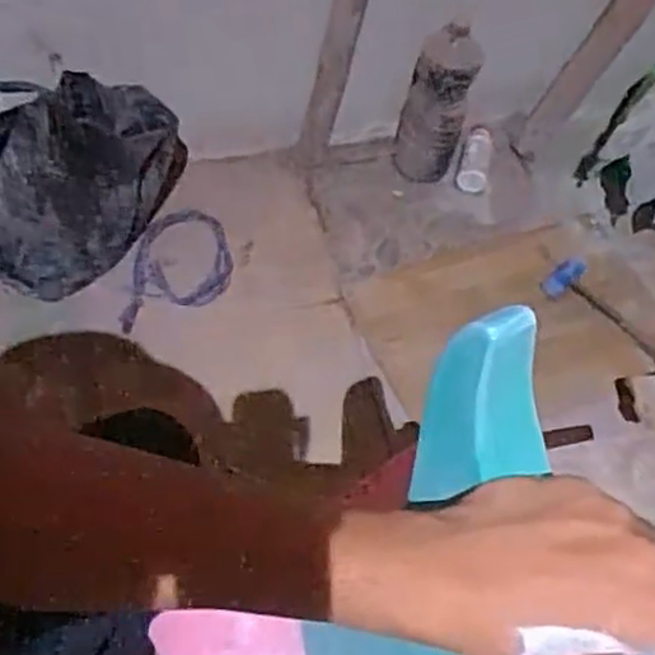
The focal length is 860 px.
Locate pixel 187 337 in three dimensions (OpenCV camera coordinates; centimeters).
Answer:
(-21.5, 1.5, 131.6)

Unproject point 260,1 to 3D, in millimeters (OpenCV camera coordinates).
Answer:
(-99, -481, 1249)

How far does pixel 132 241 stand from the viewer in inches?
50.71

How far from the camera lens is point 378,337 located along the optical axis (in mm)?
1323

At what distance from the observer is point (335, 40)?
4.379 feet

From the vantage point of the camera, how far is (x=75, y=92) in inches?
44.29

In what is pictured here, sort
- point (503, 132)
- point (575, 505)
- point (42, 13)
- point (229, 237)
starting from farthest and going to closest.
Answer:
point (503, 132) → point (229, 237) → point (42, 13) → point (575, 505)

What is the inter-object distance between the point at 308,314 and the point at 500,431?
3.124 ft

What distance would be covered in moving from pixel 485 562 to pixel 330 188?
1.150m

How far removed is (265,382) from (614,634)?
0.990 m

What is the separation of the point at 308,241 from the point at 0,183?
49.1cm

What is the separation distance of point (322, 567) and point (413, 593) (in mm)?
39

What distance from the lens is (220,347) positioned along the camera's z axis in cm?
132.0

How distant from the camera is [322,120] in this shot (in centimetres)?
145.1

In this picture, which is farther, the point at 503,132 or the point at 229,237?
the point at 503,132

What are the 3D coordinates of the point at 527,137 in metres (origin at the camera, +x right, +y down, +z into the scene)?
(0.364, -0.347, 1.571)

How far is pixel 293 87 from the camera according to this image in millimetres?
1399

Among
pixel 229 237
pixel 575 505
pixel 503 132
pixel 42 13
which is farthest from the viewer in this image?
pixel 503 132

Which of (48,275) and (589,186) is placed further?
(589,186)

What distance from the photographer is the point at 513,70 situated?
4.691 feet

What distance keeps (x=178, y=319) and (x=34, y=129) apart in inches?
14.61

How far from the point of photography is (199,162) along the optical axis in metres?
1.439

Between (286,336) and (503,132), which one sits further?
(503,132)
